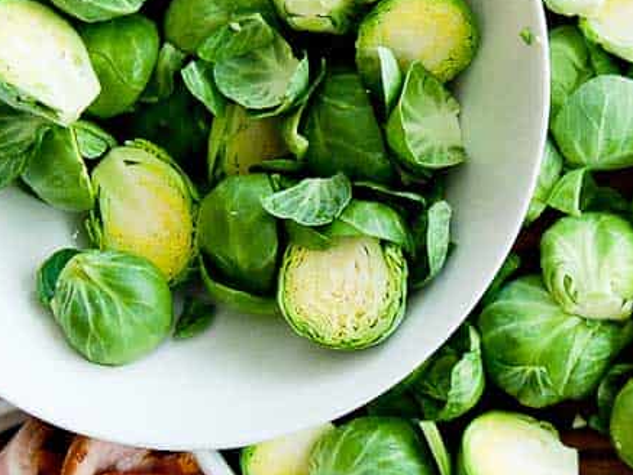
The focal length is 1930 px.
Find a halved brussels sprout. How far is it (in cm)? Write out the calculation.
Position in the image: (145, 207)
Edges: (113, 148), (181, 278)
Apparent size = √((181 - 113)² + (278 - 148)²) = 147 px
Real size ≈ 4.1 cm
Depth = focal length · real size / apparent size = 1930 · 4.1 / 147 = 53.8 cm
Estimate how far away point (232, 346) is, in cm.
54.9
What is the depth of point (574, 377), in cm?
57.1
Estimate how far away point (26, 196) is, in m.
0.547
